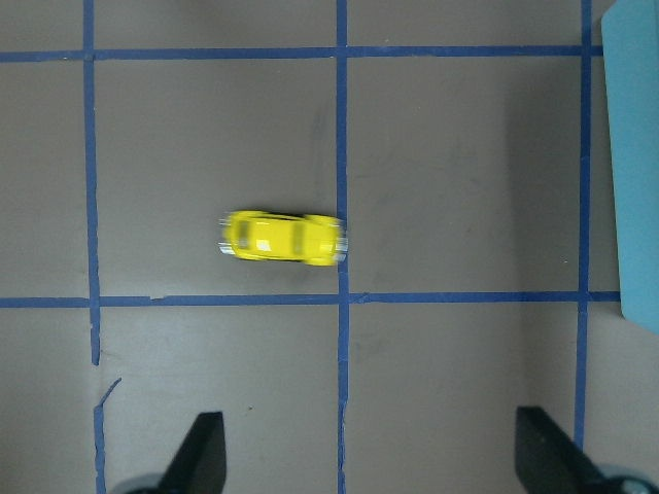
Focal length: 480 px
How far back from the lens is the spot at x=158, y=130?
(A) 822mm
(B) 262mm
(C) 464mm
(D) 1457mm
(C)
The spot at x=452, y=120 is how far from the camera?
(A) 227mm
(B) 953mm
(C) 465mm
(C)
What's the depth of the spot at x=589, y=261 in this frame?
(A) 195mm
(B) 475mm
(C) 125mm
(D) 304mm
(B)
